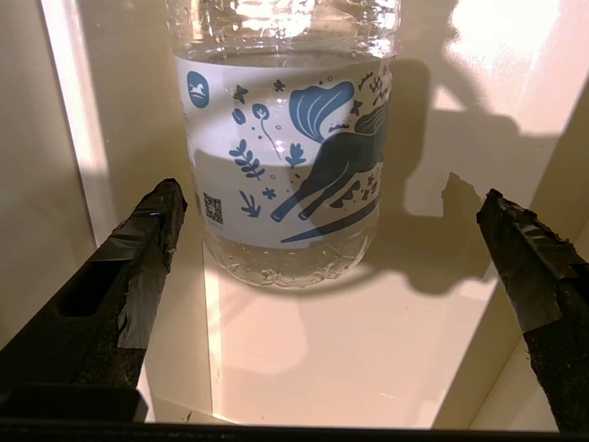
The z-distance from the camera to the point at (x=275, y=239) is 115 millimeters.
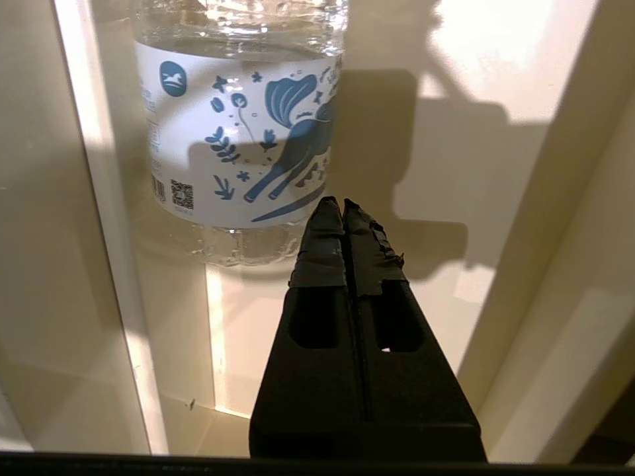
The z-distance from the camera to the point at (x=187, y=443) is 259 millimeters.
